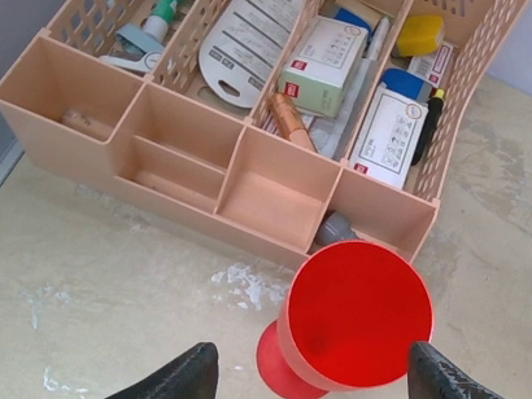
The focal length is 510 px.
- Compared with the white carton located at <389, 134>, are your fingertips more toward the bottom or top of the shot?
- Bottom.
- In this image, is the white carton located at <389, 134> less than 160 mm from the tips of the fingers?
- No.
